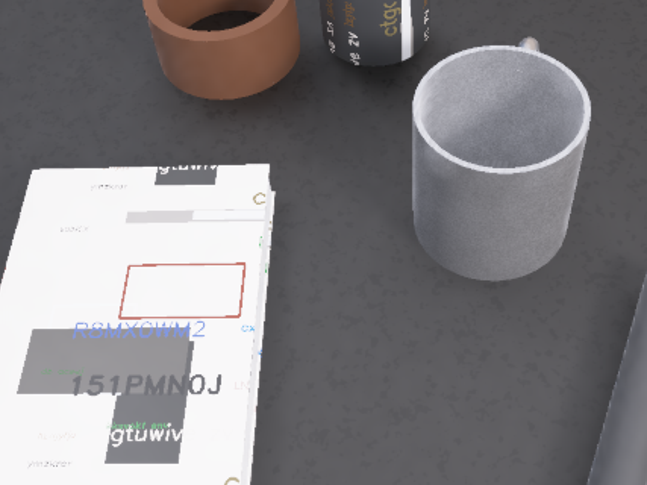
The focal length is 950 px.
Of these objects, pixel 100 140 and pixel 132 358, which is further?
pixel 100 140

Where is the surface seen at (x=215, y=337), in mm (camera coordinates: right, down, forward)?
(-53, 47, 469)

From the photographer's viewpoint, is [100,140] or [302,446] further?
[100,140]

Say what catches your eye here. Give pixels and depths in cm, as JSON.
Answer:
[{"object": "mug", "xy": [497, 129], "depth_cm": 53.0}, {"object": "book", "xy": [121, 353], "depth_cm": 46.8}]

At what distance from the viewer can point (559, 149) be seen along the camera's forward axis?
19.98 inches

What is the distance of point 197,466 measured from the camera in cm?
42.9

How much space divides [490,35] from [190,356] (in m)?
0.301

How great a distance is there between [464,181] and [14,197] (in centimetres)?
27.7

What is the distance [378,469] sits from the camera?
1.469ft

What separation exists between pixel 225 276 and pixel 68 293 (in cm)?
8.1

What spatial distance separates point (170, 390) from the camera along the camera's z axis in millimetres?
454

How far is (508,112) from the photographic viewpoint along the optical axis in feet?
1.700

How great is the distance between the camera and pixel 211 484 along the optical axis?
42.3cm

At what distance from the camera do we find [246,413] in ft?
1.454

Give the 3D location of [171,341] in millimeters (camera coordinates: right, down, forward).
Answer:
(-75, 49, 470)

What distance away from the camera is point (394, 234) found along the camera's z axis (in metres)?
0.530

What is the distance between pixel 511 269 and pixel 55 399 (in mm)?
239

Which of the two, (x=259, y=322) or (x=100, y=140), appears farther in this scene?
(x=100, y=140)
